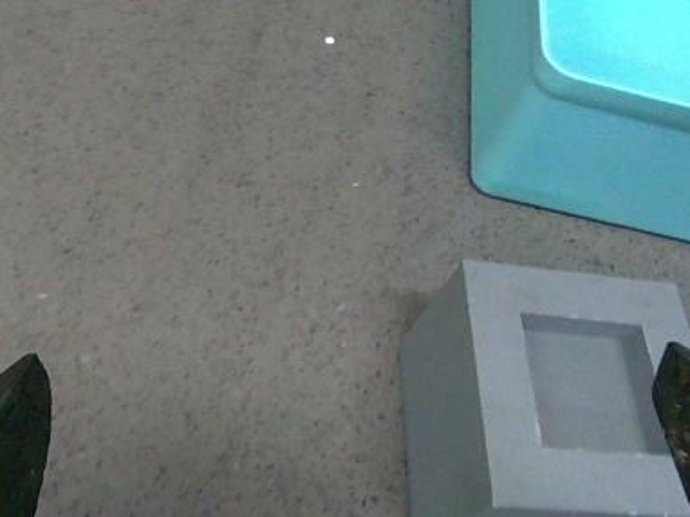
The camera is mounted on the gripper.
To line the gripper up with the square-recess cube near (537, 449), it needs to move 77 millimeters right.
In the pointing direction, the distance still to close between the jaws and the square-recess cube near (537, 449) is 92 millimeters.
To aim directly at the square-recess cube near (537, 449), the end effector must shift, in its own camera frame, down.
